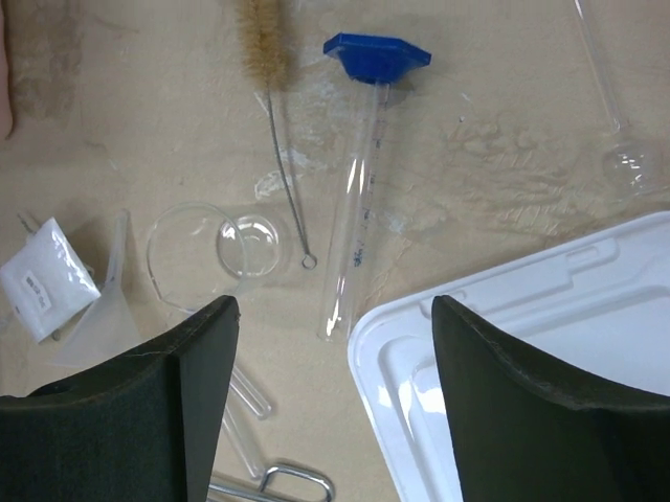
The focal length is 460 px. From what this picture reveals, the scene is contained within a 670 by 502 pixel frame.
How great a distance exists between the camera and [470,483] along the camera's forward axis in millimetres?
106

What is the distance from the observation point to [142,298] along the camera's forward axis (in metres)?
0.32

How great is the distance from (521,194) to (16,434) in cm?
25.9

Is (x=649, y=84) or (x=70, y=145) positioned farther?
(x=70, y=145)

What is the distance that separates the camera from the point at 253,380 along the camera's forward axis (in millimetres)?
306

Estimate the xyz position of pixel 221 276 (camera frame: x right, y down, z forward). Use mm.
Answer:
(-76, 17, 304)

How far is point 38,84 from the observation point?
12.56 inches

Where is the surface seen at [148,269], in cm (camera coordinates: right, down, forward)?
(-12.9, 1.3, 31.5)

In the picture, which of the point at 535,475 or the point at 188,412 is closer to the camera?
the point at 535,475

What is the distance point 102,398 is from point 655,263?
26.5cm

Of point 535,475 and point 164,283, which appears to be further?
point 164,283

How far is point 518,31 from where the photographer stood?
0.25 meters

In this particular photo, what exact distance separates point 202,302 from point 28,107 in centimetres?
18.8

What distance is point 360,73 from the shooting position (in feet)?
0.78

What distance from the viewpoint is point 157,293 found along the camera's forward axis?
0.32 m

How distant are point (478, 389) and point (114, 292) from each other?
11.29 inches

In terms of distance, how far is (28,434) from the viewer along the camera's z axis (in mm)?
49
